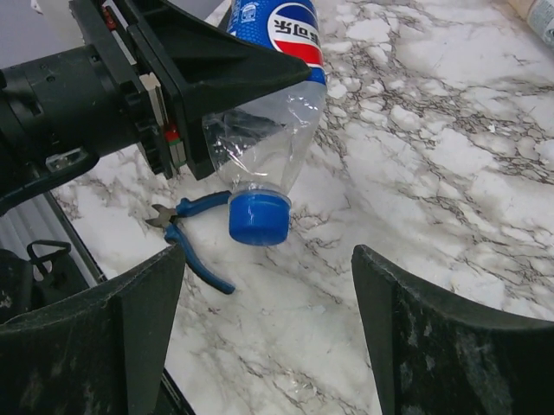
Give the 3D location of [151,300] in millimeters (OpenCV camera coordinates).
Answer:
(-43, 30, 113)

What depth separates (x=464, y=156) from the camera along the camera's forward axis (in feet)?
1.08

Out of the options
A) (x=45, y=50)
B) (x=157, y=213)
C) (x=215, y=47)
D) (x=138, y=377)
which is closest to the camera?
(x=138, y=377)

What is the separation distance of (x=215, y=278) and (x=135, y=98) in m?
0.23

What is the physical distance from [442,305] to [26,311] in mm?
364

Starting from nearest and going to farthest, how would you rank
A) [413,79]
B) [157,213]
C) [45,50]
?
[413,79] → [157,213] → [45,50]

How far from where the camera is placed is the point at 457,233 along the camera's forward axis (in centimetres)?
30.6

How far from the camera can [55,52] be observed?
18.96 inches

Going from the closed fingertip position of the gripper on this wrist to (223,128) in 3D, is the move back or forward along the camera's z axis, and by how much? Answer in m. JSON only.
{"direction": "forward", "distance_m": 0.034}

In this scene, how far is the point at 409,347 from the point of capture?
8.5 centimetres

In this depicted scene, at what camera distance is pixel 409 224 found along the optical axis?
0.32m

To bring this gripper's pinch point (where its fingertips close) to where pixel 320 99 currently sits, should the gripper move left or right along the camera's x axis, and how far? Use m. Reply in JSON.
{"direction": "right", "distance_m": 0.030}

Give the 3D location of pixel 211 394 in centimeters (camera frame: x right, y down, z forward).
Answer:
(-6.5, 17.7, 32.2)

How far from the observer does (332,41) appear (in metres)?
0.44

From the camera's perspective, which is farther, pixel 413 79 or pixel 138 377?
pixel 413 79

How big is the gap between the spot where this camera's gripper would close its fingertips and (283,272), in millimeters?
201

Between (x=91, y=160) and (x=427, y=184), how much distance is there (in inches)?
11.37

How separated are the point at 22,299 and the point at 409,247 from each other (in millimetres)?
360

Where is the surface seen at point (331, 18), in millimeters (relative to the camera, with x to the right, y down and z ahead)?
(72, -262, 461)

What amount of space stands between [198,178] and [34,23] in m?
0.42

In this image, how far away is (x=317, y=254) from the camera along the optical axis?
1.117 feet

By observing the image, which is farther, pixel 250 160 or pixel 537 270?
pixel 537 270

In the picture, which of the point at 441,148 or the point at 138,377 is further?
the point at 441,148

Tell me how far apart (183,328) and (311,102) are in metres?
0.28

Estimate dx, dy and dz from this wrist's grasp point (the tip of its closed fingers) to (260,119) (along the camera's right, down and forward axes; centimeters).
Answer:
(-0.4, -6.9, 3.6)

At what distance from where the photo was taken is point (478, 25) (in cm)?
38.2

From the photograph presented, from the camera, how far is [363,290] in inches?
5.11
